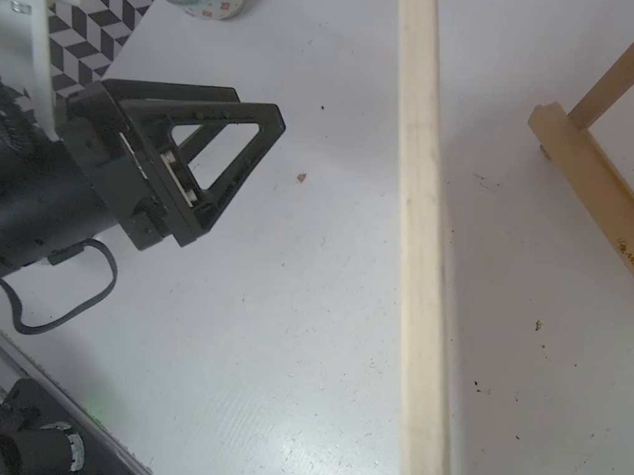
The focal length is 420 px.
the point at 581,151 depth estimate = 33.8 cm
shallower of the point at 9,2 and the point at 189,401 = The point at 9,2
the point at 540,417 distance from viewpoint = 33.0 cm
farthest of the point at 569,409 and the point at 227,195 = The point at 569,409
